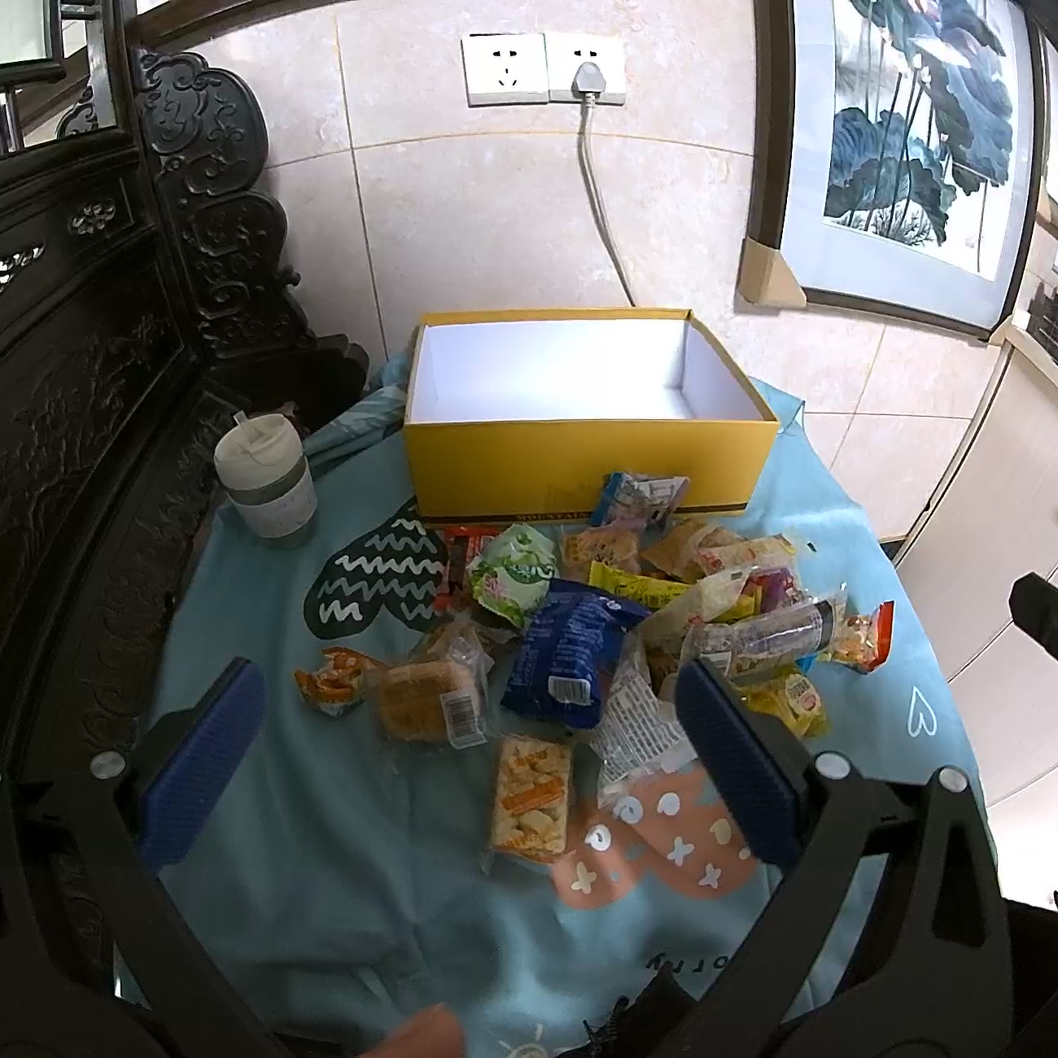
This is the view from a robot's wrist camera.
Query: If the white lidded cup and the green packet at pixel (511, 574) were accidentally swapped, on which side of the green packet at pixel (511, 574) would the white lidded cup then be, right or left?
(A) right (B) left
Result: A
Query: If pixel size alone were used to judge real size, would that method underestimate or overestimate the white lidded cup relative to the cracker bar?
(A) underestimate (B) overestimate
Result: A
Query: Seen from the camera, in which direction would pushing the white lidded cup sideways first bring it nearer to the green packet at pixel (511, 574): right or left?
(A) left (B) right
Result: B
